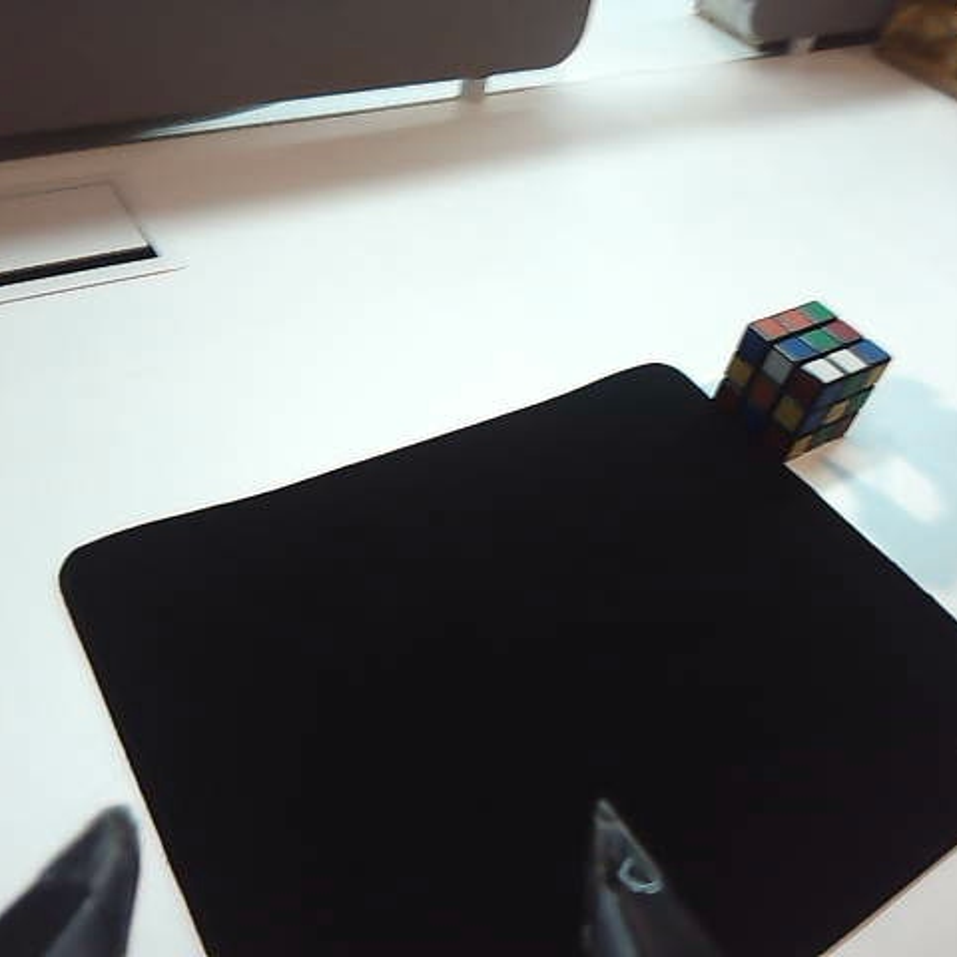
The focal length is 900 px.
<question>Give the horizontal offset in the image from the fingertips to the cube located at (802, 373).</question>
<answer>right: 7.5 inches</answer>
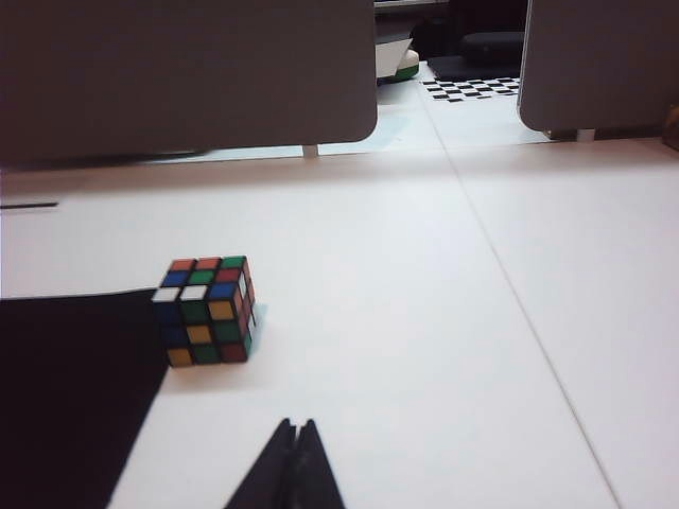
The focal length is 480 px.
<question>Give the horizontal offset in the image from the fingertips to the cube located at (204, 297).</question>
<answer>left: 3.6 inches</answer>
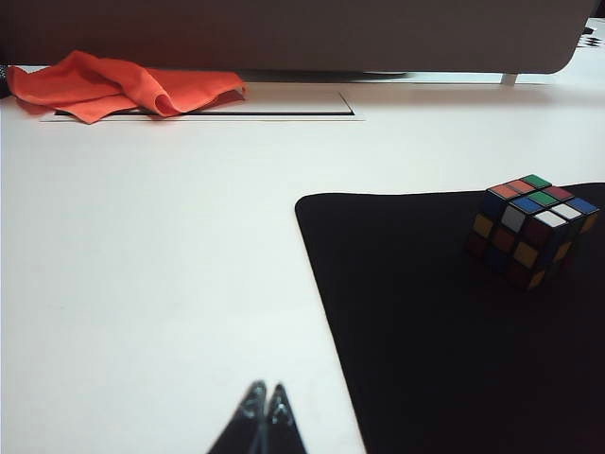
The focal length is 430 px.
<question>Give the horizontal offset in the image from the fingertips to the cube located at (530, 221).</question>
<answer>right: 6.2 inches</answer>
